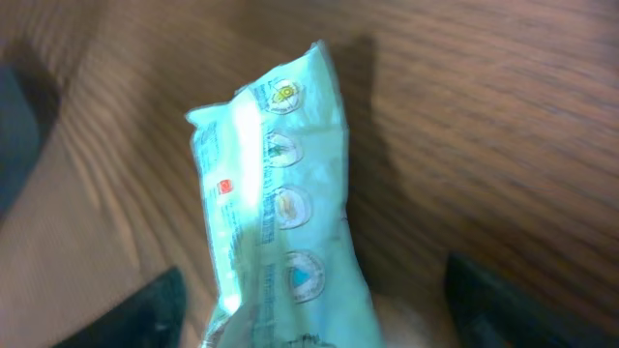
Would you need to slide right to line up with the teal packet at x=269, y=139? No
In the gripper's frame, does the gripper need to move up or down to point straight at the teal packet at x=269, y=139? Up
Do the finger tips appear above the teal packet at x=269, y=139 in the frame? No
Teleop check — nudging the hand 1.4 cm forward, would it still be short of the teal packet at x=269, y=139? Yes
